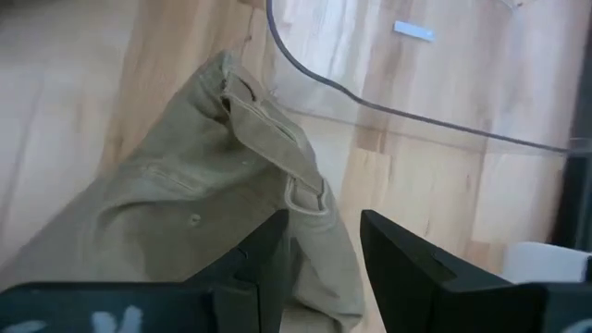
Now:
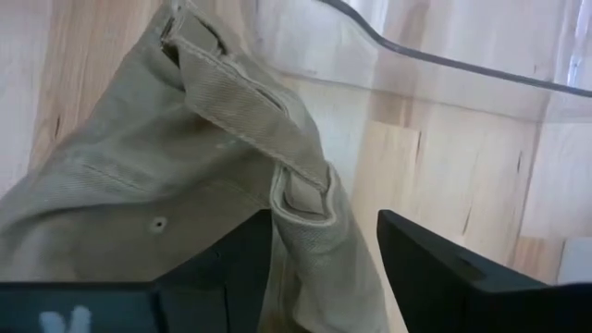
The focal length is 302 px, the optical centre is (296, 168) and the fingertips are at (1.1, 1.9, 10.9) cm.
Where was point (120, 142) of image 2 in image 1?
[178, 157]
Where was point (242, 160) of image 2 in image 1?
[259, 173]
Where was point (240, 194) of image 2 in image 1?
[254, 199]
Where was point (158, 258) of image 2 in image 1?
[206, 244]
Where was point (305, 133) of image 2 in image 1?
[307, 157]
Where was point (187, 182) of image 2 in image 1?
[224, 187]
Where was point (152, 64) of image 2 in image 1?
[194, 100]
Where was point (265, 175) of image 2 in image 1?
[273, 186]
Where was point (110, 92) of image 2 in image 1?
[164, 120]
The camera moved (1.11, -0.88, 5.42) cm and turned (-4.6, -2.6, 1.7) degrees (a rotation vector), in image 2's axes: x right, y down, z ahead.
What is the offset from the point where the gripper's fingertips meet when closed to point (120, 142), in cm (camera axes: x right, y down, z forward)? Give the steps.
In image 1: (178, 157)
Lens distortion: small
Corrected for the turn = (178, 157) rotated by (4.6, 2.6, -1.7) degrees = (192, 136)
Shift in x = 192 − 120 = 72 px
Pixels from centre = 192 − 296 = -104 px
Depth = (focal length × move right − pixels from centre × move ahead) ÷ shift = (302 × 1.11 − (-104) × 5.42) ÷ 72 = (335.22 − (-563.68)) ÷ 72 = 898.9 ÷ 72 = 12.5 cm
Right of the camera = (x − centre x) × depth ÷ focal length = (120 − 296) × 12.5 ÷ 302 = -7.3 cm
Down from the camera = (y − centre y) × depth ÷ focal length = (142 − 168) × 12.5 ÷ 302 = -1.1 cm
From the fingertips = (right, down, depth) − fingertips = (-7.3, -1.1, 12.5) − (1.1, 1.9, 10.9) = (-8.4, -3.0, 1.6) cm
Would closing now pinch that exact spot? no
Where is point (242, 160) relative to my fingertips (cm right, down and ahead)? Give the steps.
In image 1: (259, 173)
Lens distortion: small
Corrected for the turn = (259, 173) rotated by (4.6, 2.6, -1.7) degrees = (273, 150)
Shift in x = 273 − 242 = 31 px
Pixels from centre = 273 − 296 = -23 px
Depth = (focal length × move right − pixels from centre × move ahead) ÷ shift = (302 × 1.11 − (-23) × 5.42) ÷ 31 = (335.22 − (-124.66)) ÷ 31 = 459.88 ÷ 31 = 14.8 cm
Right of the camera = (x − centre x) × depth ÷ focal length = (242 − 296) × 14.8 ÷ 302 = -2.6 cm
Down from the camera = (y − centre y) × depth ÷ focal length = (160 − 168) × 14.8 ÷ 302 = -0.4 cm
From the fingertips = (right, down, depth) − fingertips = (-2.6, -0.4, 14.8) − (1.1, 1.9, 10.9) = (-3.7, -2.3, 3.9) cm
Would closing now pinch that exact spot? no
